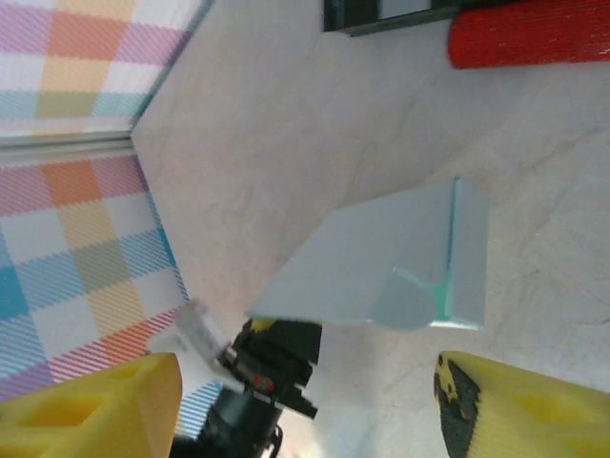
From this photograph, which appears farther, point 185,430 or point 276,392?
point 185,430

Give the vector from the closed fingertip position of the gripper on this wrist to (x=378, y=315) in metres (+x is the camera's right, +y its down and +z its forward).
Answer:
(0.040, 0.010, 0.106)

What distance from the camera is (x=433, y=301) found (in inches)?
8.86

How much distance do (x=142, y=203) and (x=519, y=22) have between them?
2.483 feet

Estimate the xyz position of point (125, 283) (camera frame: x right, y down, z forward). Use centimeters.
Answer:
(-35.0, 10.7, 74.5)

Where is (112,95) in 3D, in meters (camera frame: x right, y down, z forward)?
(-0.329, -0.236, 0.651)

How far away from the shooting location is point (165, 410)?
85mm

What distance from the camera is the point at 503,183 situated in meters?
0.29

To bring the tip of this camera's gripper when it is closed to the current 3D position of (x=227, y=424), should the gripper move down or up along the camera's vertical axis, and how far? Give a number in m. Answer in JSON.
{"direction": "down", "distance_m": 0.120}

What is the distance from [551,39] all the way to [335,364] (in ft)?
1.34

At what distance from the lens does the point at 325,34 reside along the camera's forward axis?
0.38m

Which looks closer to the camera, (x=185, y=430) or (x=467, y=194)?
(x=467, y=194)

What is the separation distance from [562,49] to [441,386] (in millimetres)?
237

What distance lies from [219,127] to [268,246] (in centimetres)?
18.6

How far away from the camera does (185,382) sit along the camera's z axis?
0.951 ft

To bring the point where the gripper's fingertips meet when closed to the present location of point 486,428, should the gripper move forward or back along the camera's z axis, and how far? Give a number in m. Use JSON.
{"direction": "back", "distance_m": 0.025}

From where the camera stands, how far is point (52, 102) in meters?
0.61

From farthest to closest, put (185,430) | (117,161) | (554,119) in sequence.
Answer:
(117,161), (185,430), (554,119)

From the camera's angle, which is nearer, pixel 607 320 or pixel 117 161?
pixel 607 320

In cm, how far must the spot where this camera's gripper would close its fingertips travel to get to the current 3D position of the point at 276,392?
21.5

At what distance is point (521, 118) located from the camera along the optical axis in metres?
0.28

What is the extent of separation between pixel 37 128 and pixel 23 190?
0.12 meters

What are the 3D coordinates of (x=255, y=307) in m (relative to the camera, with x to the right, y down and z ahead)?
(-0.037, 0.064, 0.309)

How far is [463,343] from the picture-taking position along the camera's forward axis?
0.35 metres

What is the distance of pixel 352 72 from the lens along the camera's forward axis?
366 millimetres

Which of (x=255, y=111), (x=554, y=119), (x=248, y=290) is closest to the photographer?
(x=554, y=119)

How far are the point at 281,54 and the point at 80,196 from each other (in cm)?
53.8
